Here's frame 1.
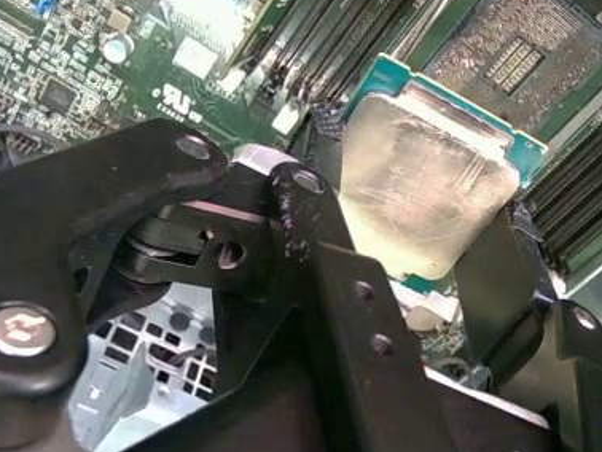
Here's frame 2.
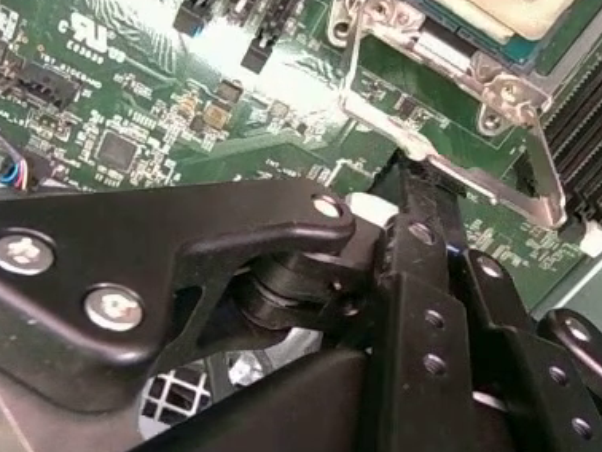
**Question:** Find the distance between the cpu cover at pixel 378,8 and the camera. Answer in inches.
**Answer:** about 7.0 inches

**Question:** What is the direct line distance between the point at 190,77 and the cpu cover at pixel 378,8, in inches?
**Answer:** about 2.5 inches

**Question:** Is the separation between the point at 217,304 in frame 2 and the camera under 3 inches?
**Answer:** no

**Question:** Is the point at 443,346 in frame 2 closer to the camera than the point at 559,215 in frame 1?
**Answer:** yes

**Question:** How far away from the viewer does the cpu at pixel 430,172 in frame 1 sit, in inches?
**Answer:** about 5.5 inches

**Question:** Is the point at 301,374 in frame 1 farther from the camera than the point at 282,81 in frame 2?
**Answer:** no

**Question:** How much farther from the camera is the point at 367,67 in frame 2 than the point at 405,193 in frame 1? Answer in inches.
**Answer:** 2.0 inches

